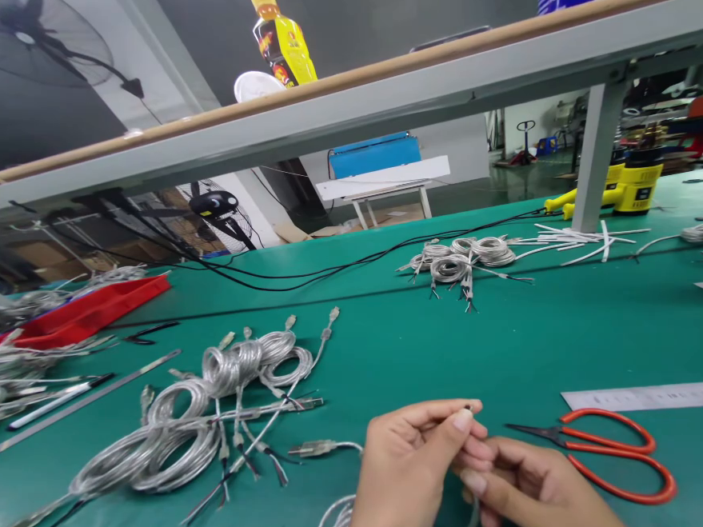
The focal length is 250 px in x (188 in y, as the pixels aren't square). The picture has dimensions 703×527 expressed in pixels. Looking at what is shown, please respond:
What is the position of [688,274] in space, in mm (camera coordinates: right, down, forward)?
(595, 25, 359)

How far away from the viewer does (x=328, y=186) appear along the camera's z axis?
255.9cm

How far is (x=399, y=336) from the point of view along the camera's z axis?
0.43m

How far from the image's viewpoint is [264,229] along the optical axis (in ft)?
9.70

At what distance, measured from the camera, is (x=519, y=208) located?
0.83m

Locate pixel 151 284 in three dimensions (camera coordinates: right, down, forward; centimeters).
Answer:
(-76.6, 10.3, 110.2)

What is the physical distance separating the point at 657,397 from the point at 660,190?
1.04 m

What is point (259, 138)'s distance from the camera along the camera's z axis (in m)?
0.27

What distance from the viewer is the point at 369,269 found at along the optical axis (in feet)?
2.36

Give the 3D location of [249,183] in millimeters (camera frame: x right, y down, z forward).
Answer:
(-1055, -1142, 2821)

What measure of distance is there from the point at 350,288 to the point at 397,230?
1.406ft

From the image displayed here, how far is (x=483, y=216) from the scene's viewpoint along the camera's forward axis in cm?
86.1

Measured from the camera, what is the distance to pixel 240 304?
30.93 inches

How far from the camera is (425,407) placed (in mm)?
185
